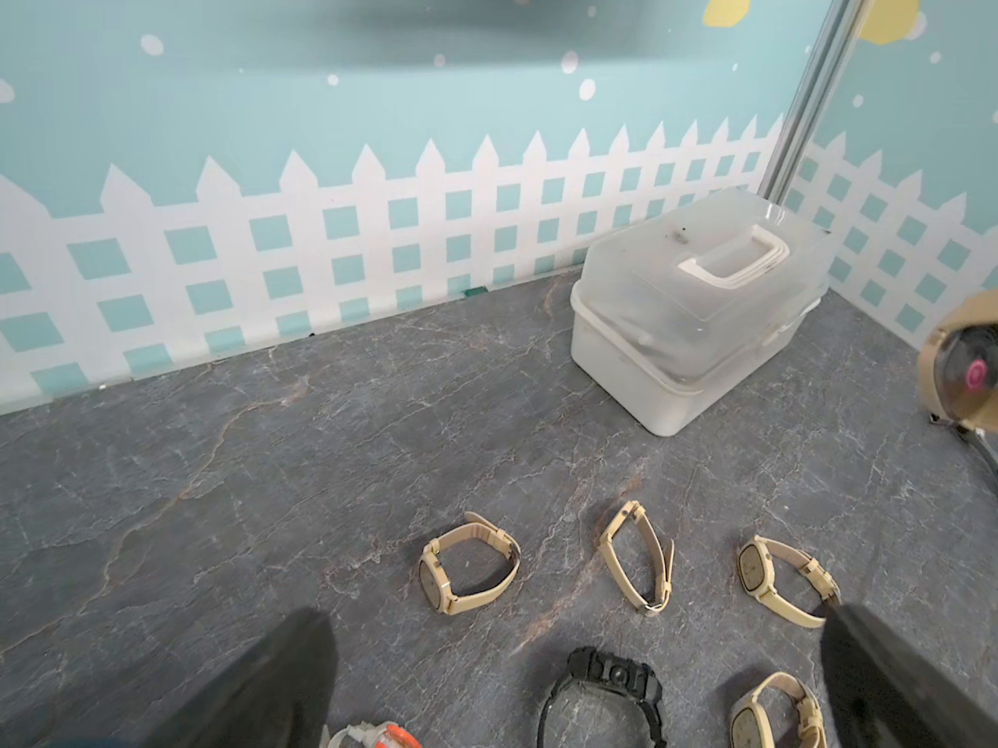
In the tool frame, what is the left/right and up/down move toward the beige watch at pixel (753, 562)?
Right 137 millimetres, down 216 millimetres

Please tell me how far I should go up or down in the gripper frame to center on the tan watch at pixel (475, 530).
Down 190 millimetres

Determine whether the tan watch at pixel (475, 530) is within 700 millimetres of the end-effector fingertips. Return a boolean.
True

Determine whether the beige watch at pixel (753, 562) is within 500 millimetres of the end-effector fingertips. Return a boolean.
True

